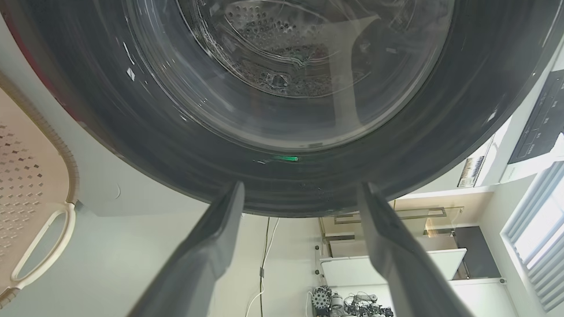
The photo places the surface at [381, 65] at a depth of 30.5 cm.
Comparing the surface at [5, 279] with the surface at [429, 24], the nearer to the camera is the surface at [429, 24].
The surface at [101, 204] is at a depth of 48.6 cm.
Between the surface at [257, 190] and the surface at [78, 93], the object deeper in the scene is the surface at [257, 190].
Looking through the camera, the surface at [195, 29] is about 30.2 cm away.
